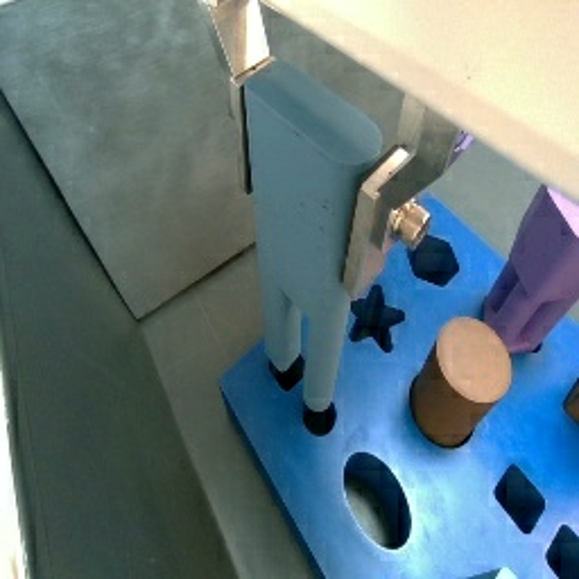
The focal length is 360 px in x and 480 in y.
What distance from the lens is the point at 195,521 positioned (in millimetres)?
230

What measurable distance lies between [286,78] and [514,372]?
222 millimetres

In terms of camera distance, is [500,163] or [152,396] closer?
[152,396]

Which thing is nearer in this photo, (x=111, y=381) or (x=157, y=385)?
(x=111, y=381)

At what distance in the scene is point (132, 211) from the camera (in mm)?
313

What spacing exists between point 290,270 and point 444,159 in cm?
8.8

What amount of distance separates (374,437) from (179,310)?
7.76 inches

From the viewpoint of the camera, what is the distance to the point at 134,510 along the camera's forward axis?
0.582 feet

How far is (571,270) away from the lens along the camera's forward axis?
0.181 m

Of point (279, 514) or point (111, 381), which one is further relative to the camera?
point (279, 514)

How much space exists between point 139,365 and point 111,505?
4.89 inches

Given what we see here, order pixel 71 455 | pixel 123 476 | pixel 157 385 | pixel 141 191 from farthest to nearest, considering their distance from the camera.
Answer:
pixel 141 191 → pixel 157 385 → pixel 123 476 → pixel 71 455

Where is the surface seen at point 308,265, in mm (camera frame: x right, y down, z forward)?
(11, -9, 154)

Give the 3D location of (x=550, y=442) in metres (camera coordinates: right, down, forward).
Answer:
(0.170, 0.071, 0.222)

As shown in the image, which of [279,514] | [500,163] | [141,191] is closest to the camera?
[279,514]

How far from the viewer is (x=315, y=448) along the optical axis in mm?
224

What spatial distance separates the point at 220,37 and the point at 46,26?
244mm

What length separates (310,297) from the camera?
16.5cm

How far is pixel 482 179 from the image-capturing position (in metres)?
0.406

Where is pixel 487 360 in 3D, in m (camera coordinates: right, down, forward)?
(0.113, 0.028, 0.193)

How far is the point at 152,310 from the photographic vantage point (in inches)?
13.10

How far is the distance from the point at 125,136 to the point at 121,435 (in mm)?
197

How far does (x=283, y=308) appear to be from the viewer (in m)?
0.200
